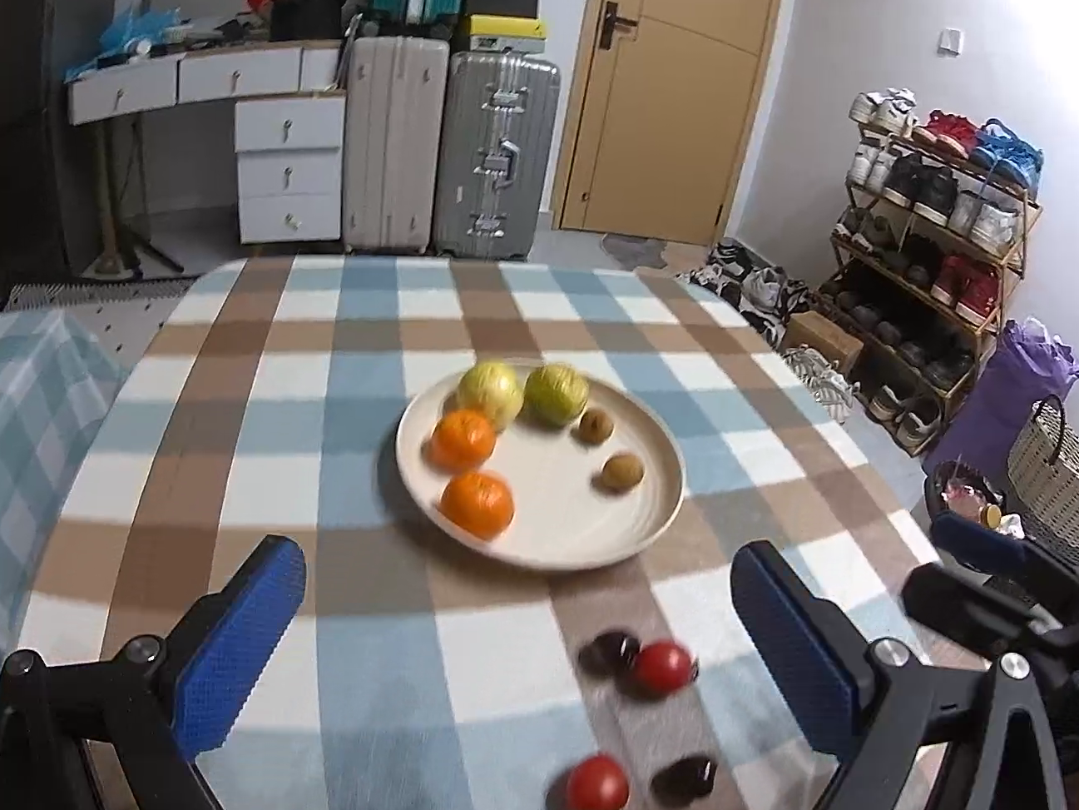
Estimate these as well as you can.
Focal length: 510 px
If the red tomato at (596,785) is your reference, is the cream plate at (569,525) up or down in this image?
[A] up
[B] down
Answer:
[A]
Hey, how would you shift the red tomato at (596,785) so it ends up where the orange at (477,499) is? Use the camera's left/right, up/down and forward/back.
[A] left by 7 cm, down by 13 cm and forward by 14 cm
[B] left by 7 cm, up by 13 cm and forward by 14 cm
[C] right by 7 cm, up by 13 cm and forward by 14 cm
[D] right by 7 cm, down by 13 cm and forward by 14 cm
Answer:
[B]
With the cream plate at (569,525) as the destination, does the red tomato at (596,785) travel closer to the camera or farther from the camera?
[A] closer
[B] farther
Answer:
[B]
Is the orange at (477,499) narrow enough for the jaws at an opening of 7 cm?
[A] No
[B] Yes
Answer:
[B]
